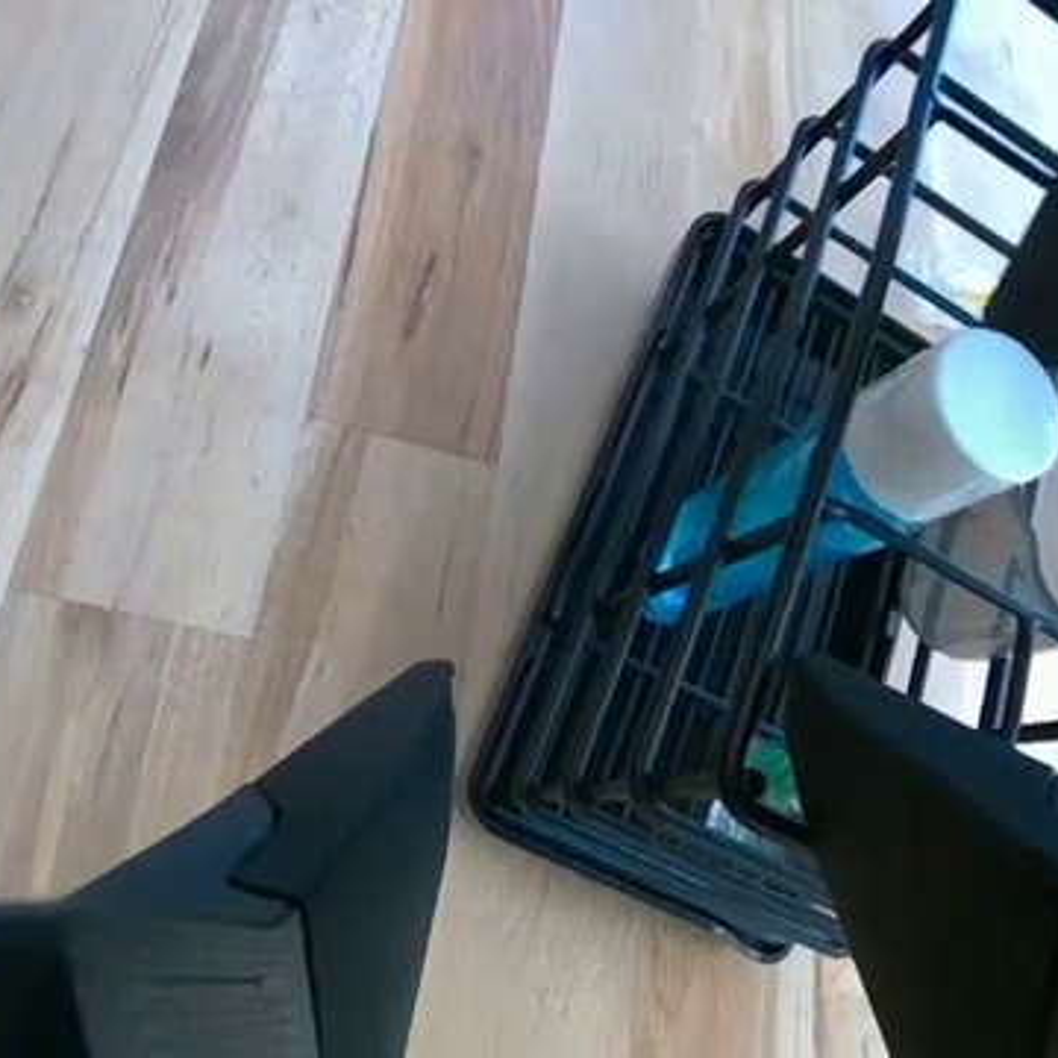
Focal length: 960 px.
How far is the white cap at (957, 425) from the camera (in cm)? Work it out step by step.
Actual span ≈ 2.9 cm
Opposite edges: (856, 476), (1050, 379)
Span in the image = √((1050 − 856)² + (476 − 379)²) = 217 px
Depth = focal length × actual span ÷ span in the image = 960 × 2.9 ÷ 217 = 12.8 cm
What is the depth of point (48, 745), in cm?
16.5
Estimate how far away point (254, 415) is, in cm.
19.8
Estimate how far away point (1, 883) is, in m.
0.157
